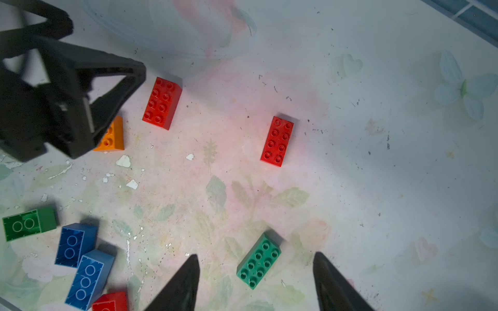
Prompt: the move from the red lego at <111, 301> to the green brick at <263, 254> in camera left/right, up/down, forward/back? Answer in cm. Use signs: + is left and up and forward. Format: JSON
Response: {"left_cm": -20.8, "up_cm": 5.5, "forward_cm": 1.2}

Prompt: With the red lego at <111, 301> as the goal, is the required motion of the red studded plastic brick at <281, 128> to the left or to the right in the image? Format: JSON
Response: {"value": "left"}

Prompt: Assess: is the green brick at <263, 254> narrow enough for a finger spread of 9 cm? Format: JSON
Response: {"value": true}

